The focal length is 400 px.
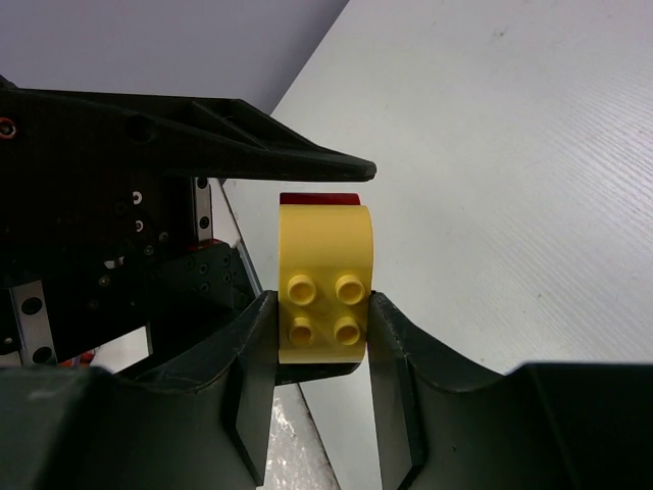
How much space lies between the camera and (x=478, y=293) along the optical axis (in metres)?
0.344

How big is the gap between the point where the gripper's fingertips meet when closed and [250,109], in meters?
0.091

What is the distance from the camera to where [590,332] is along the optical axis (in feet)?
0.917

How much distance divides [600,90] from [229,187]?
1.819 feet

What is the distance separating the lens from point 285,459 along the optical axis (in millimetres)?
449

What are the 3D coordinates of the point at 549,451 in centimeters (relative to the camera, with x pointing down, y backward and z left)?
(1.7, -3.3, -1.9)

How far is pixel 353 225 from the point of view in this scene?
0.454 feet

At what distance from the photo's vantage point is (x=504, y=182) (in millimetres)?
353

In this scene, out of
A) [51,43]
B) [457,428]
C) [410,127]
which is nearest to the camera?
[457,428]

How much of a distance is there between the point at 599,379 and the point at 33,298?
166 mm

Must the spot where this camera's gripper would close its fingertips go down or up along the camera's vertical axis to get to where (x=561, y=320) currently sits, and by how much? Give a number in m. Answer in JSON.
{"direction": "down", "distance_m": 0.036}

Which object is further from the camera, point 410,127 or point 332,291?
point 410,127

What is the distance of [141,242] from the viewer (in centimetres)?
16.3

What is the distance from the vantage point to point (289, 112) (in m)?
0.637

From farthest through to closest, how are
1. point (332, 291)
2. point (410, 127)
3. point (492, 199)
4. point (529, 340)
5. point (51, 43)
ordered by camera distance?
1. point (51, 43)
2. point (410, 127)
3. point (492, 199)
4. point (529, 340)
5. point (332, 291)

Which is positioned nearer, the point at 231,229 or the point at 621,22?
the point at 621,22

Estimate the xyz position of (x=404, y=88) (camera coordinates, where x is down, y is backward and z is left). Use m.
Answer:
(-0.182, -0.471, -0.096)

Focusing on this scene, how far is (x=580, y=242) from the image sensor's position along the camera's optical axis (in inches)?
11.76

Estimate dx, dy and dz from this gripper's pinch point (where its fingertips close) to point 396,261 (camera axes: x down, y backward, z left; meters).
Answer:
(-0.002, -0.264, -0.075)

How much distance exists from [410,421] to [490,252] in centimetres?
30.6

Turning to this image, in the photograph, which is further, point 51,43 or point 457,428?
point 51,43

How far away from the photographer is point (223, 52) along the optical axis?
626 mm

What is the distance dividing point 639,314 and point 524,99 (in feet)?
0.667

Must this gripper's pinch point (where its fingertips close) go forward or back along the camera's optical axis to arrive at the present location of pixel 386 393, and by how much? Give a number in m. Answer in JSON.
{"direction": "back", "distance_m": 0.053}

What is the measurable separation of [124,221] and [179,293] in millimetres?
47

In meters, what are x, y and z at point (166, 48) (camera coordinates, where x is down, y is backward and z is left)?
(-0.290, -0.592, 0.232)

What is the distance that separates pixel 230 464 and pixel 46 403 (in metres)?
0.050
